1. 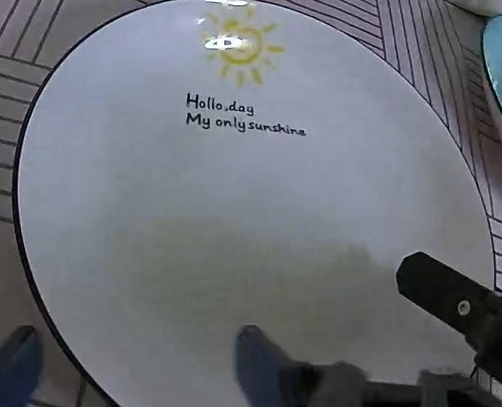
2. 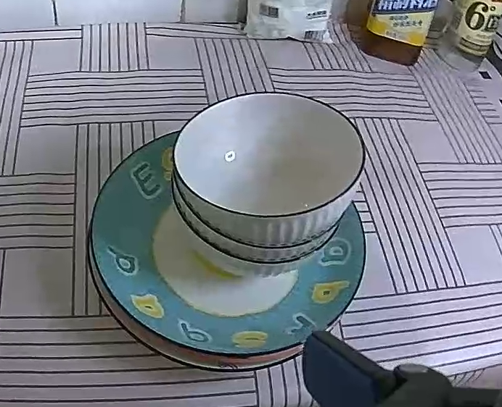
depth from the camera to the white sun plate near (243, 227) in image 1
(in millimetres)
Approx. 223 mm.
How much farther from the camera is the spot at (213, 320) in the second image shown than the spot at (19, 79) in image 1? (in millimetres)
144 mm.
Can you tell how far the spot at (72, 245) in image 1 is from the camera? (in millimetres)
Approx. 177 mm.
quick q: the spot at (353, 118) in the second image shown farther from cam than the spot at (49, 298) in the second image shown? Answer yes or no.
Yes.
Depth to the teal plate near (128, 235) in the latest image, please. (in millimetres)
Approx. 383 mm.
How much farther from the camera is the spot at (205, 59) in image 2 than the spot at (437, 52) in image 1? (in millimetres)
230 mm.
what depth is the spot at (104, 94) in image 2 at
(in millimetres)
Approx. 522 mm.
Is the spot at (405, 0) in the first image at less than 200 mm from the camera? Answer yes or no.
No.
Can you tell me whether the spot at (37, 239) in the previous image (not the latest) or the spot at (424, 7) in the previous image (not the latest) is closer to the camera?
The spot at (37, 239) in the previous image (not the latest).
